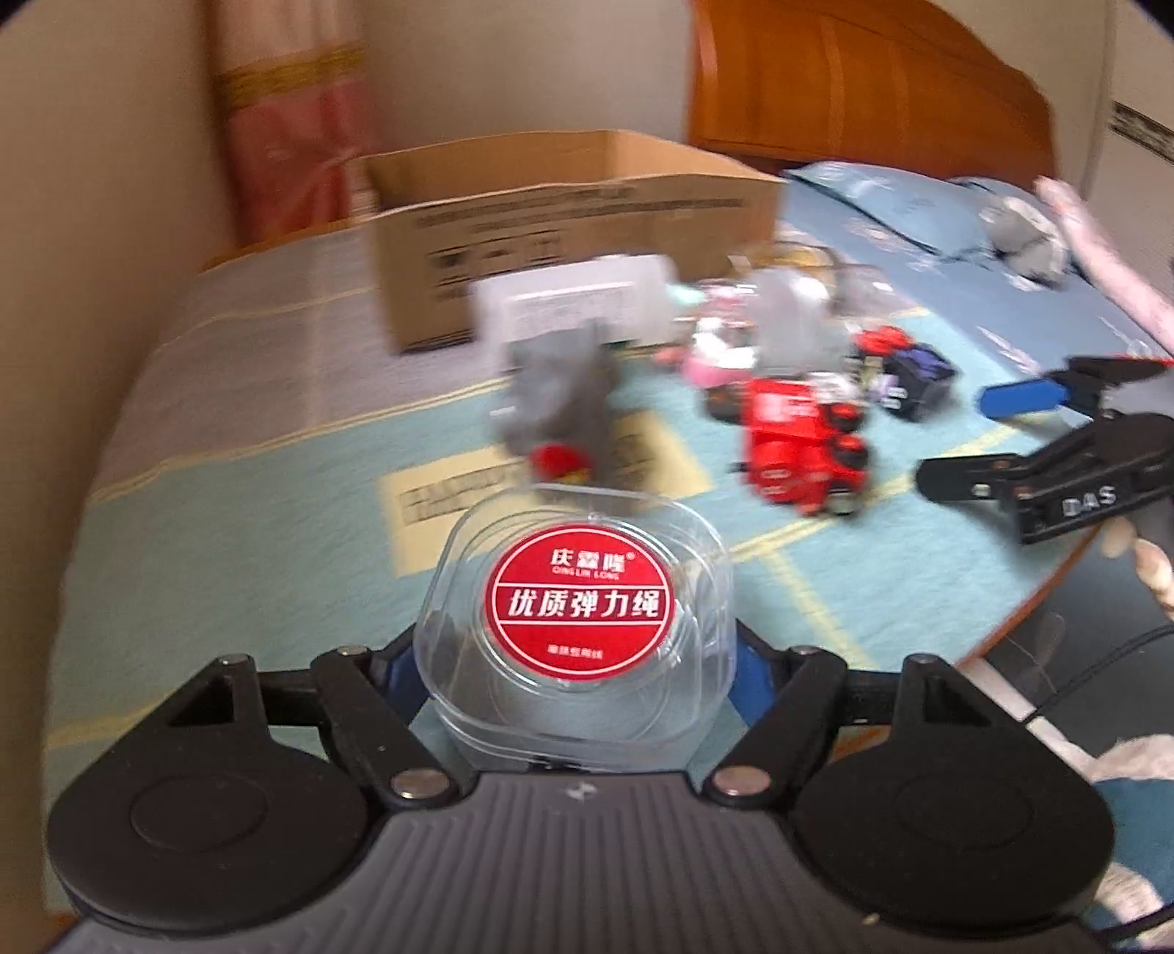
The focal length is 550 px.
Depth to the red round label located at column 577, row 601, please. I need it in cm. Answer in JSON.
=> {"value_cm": 12.3}
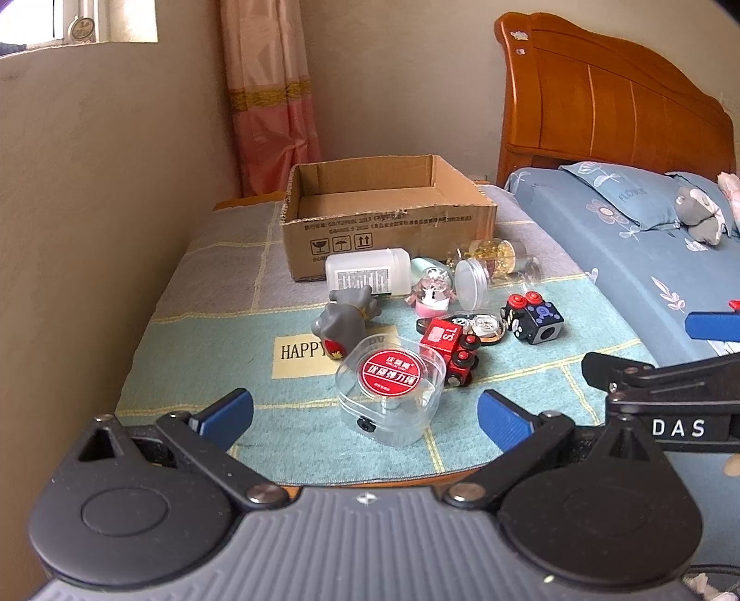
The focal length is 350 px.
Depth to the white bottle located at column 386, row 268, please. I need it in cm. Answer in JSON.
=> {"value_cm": 33.2}
